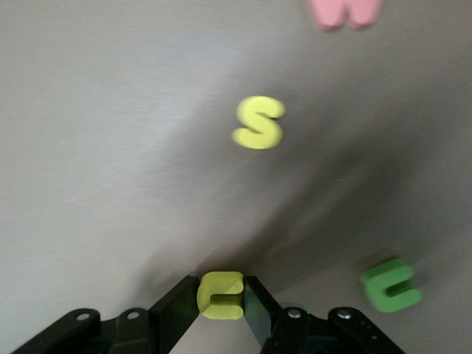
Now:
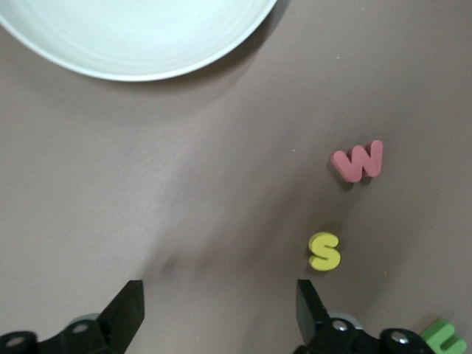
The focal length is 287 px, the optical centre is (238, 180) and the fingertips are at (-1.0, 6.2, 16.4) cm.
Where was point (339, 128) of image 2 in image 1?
out of view
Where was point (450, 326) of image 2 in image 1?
[408, 269]
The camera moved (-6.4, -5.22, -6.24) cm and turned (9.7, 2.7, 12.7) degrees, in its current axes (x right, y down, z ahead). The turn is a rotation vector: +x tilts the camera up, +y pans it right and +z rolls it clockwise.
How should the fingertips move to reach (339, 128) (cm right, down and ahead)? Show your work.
Match in image 1: out of view, so can't triangulate
Depth ≈ 20.0 cm
Right of the camera = (x − centre x) × depth ÷ focal length = (339 − 238) × 20.0 ÷ 287 = 7.0 cm
Down from the camera = (y − centre y) × depth ÷ focal length = (128 − 180) × 20.0 ÷ 287 = -3.6 cm
From the fingertips = (right, down, depth) − fingertips = (7.0, -3.6, 20.0) − (-1.0, 6.2, 16.4) = (8.0, -9.8, 3.6) cm
Would closing now pinch that exact spot? no
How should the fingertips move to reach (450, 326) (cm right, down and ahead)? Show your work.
Match in image 1: (408, 269)
Lens distortion: small
With the camera's turn undone = (408, 269) rotated by (-9.7, -2.7, -12.7) degrees = (420, 281)
Shift in y = 281 − 326 = -45 px
Pixels from centre = 281 − 180 = 101 px
Depth = (focal length × move down − pixels from centre × move ahead) ÷ shift = (287 × (-5.22) − 101 × (-6.24)) ÷ (-45) = (-1498.14 − (-630.24)) ÷ (-45) = -867.9 ÷ (-45) = 19.3 cm
Right of the camera ≈ 14.5 cm
Down from the camera ≈ 9.9 cm
From the fingertips = (right, down, depth) − fingertips = (14.5, 9.9, 19.3) − (-1.0, 6.2, 16.4) = (15.5, 3.7, 2.9) cm
Would closing now pinch that exact spot? no
